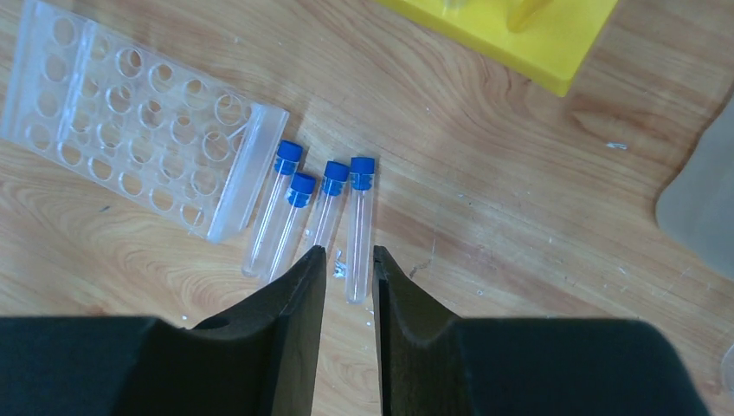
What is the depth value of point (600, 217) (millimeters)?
193 millimeters

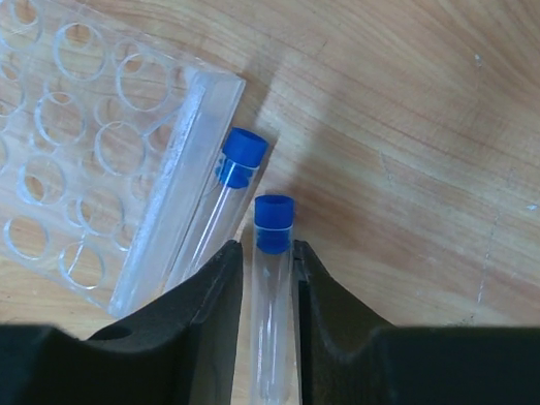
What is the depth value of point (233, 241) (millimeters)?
146 millimeters

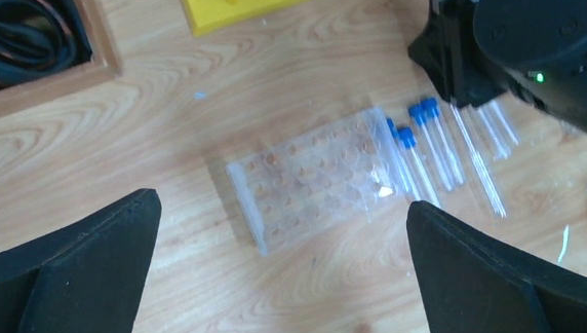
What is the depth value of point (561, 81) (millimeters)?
177 millimeters

